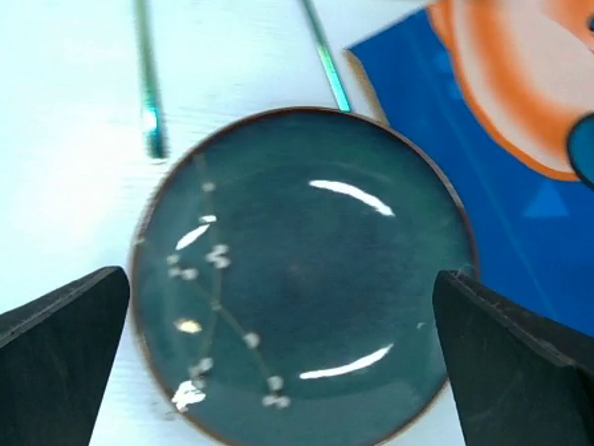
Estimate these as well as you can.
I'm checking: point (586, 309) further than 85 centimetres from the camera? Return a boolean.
False
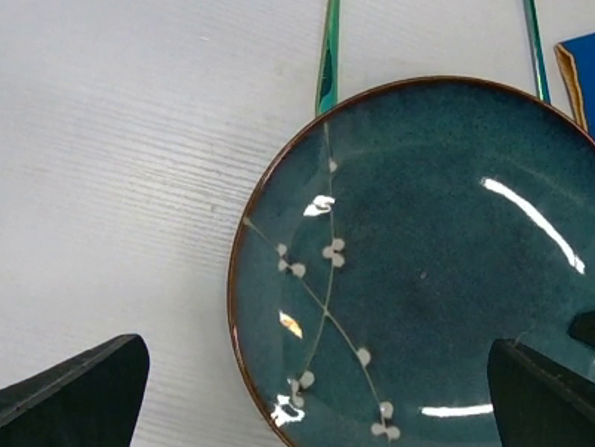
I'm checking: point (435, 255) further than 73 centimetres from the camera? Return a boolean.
False
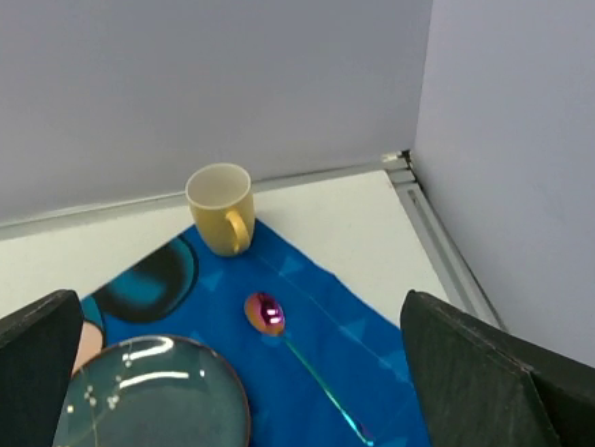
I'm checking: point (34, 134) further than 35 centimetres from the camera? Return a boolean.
True
